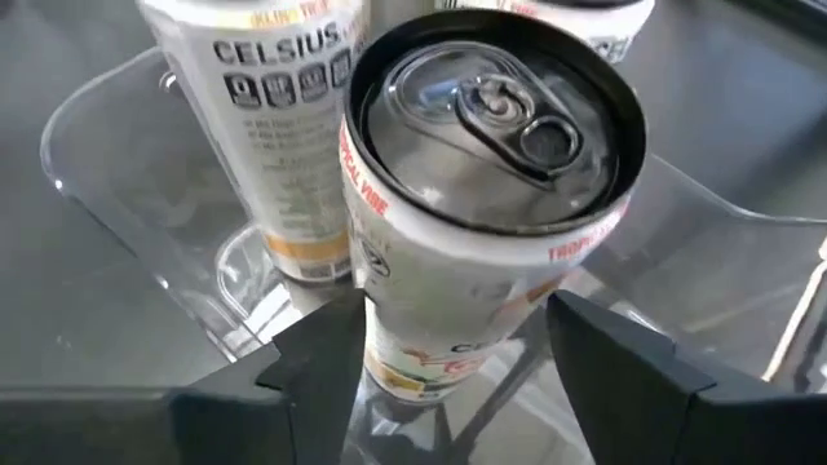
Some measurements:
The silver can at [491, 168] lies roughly 4.9 centimetres from the fingertips.
